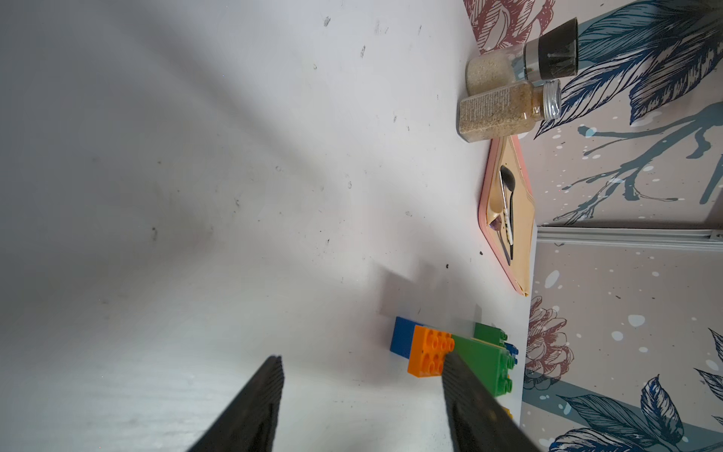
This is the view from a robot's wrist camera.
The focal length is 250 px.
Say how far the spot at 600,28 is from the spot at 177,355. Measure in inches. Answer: Somewhere around 25.4 in.
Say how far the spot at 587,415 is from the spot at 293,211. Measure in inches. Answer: Somewhere around 37.7 in.
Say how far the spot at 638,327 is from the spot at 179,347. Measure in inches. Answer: Somewhere around 40.5 in.
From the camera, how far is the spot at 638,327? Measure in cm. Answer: Its depth is about 68.2 cm.
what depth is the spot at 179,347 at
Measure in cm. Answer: Around 12.4 cm.
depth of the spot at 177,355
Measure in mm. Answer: 124 mm from the camera.
